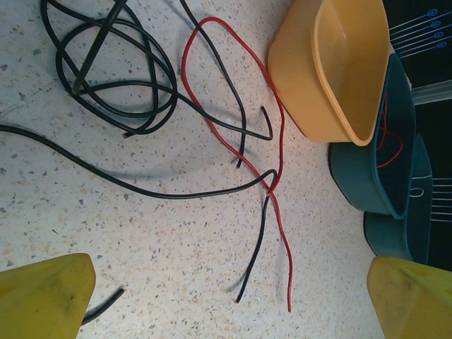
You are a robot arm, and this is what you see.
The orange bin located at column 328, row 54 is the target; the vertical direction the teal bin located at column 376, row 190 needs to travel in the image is up.
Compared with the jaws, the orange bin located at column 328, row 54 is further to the right in the image.
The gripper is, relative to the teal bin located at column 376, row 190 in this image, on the left.
